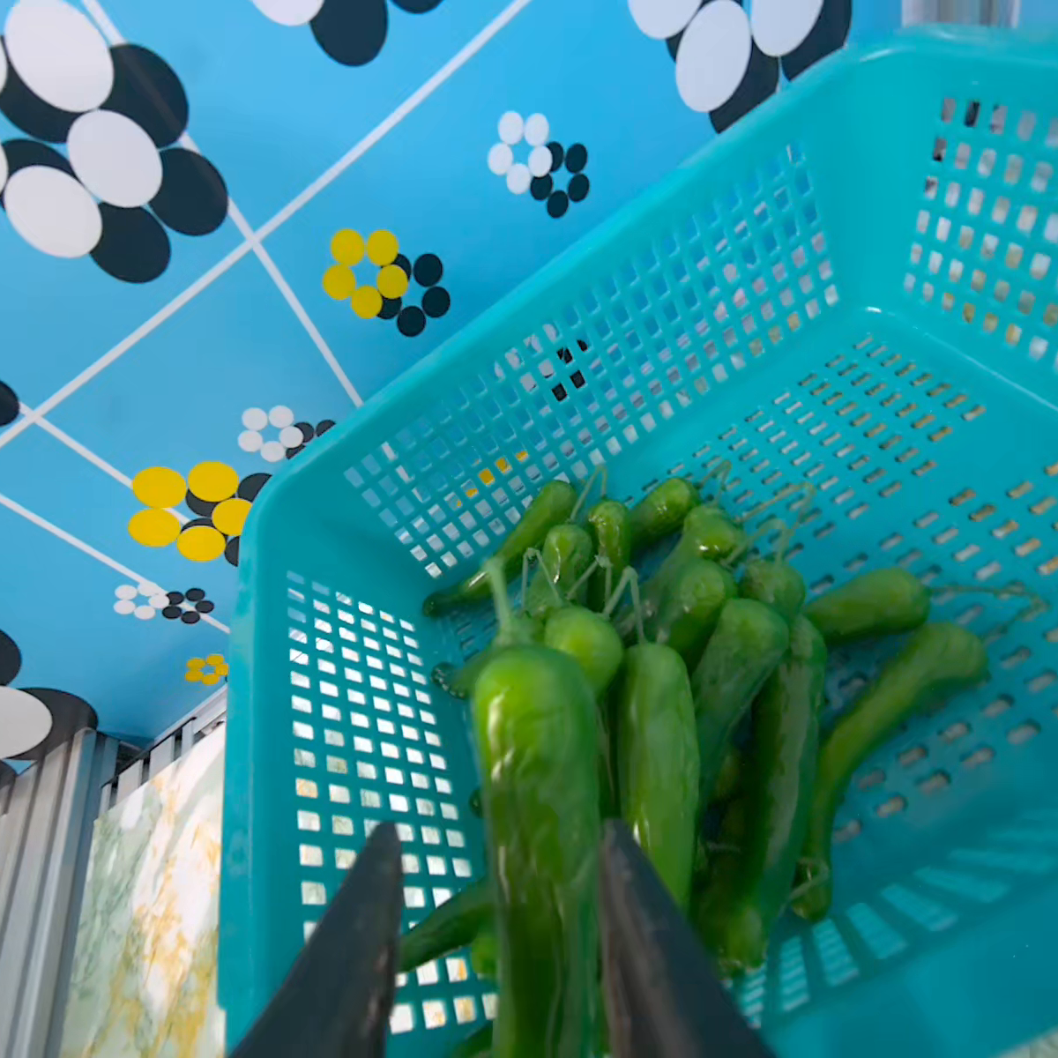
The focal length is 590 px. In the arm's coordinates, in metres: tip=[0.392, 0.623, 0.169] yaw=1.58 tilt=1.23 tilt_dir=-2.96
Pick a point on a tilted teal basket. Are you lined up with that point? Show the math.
Tilted teal basket: pixel (978, 275)
Where the gripper would land if lowered vertically: (683, 975)
Gap right in the image ~ 0.180 m
Gap up in the image ~ 0.217 m
Image right, in the arm's axes = (cos(yaw), sin(yaw)) = (cos(1.58), sin(1.58)) = (-0.009, 1.000)
Image up, in the arm's axes = (-sin(yaw), cos(yaw)) = (-1.000, -0.009)
Move = gap right * image right + gap up * image up = 0.180 * (-0.009, 1.000) + 0.217 * (-1.000, -0.009) = (-0.219, 0.178) m
New position = tip + move = (0.392, 0.623) + (-0.219, 0.178) = (0.173, 0.801) m
Distance to move = sqrt((-0.219)**2 + 0.178**2) = 0.282 m
Lined up (within 0.02 m)? 0.282 >= 0.02, so no
